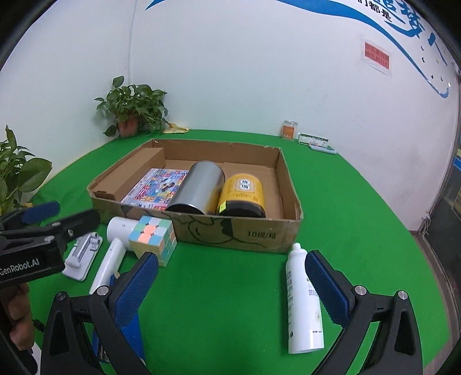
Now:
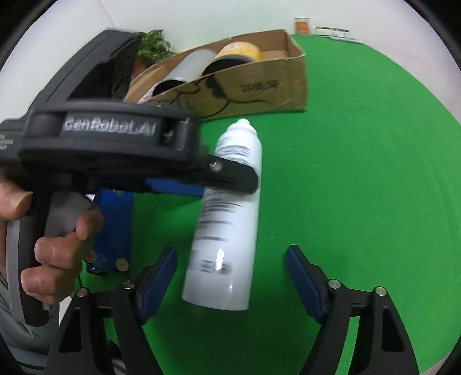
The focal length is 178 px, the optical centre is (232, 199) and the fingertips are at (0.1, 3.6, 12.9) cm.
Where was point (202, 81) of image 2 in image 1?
[218, 220]
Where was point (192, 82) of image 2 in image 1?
[208, 218]
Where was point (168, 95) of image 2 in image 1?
[183, 217]
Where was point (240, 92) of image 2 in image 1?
[245, 235]
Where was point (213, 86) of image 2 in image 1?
[225, 225]
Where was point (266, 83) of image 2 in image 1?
[267, 234]
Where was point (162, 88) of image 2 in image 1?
[179, 209]
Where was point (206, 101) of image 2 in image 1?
[213, 233]
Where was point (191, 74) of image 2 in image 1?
[202, 199]
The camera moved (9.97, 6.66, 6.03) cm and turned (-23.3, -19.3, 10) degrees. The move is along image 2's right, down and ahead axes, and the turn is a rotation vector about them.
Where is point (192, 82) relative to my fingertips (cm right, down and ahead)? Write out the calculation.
In image 1: (208, 218)
Lens distortion: too large to triangulate
Estimated depth ≈ 18.2 cm
Right of the camera ≈ -5.0 cm
Down from the camera ≈ -14.5 cm
Offset = (right, down, depth) − fingertips = (-5.0, -14.5, 18.2) − (0.1, 3.6, 12.9) = (-5.1, -18.1, 5.3) cm
Between the fingers? no
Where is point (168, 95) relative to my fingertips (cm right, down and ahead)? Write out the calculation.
In image 1: (183, 217)
Lens distortion: too large to triangulate
Estimated depth ≈ 20.2 cm
Right of the camera ≈ -8.7 cm
Down from the camera ≈ -14.3 cm
Offset = (right, down, depth) − fingertips = (-8.7, -14.3, 20.2) − (0.1, 3.6, 12.9) = (-8.8, -17.9, 7.3) cm
Between the fingers? no
